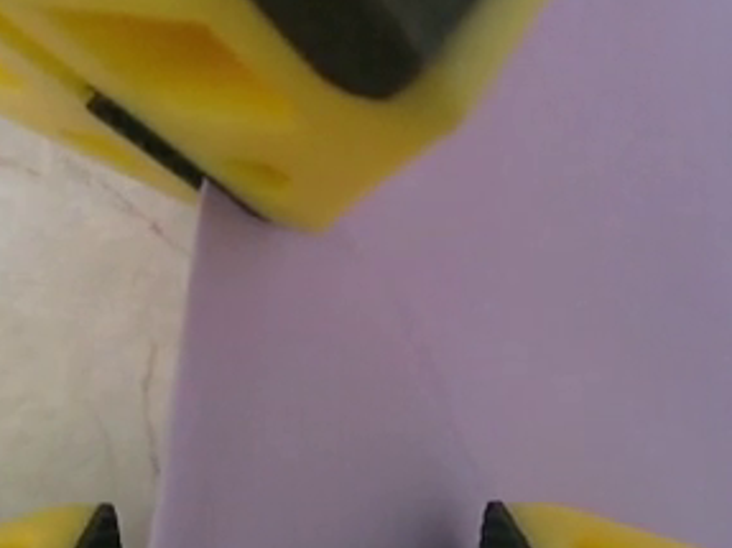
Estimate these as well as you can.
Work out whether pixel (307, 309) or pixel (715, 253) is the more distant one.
pixel (715, 253)
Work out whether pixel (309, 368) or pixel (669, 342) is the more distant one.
pixel (669, 342)
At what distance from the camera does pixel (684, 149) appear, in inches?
5.3 inches
